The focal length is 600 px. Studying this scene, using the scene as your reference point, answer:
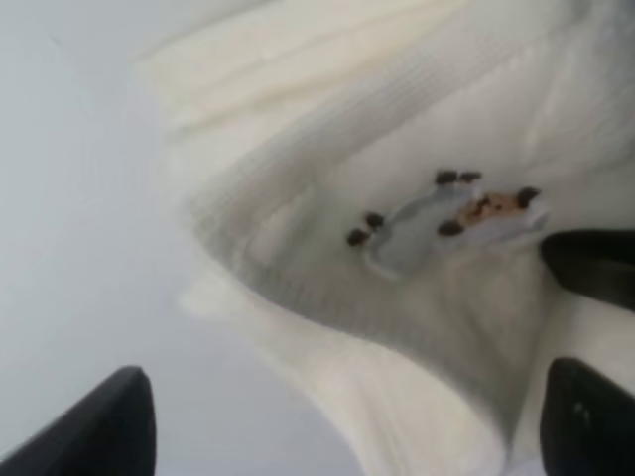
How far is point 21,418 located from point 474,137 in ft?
0.684

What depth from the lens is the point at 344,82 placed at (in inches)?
8.20

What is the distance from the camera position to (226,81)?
20.9 centimetres

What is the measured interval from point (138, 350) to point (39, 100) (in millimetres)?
100

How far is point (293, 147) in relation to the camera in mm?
213

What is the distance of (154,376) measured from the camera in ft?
0.803

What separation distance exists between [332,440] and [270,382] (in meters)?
0.039

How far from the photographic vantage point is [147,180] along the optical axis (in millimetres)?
218

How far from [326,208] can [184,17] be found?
0.081m

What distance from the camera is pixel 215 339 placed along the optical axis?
241 mm

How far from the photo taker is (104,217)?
222 millimetres

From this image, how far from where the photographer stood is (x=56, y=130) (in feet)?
0.686

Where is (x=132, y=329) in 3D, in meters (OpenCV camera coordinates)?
(-0.072, 0.037, 0.237)

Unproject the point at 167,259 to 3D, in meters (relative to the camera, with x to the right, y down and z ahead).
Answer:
(-0.057, 0.009, 0.229)

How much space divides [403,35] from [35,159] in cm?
13.4

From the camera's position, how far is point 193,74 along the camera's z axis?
0.207m

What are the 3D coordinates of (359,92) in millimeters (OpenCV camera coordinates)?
(15, -49, 207)

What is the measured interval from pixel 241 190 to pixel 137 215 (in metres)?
0.040
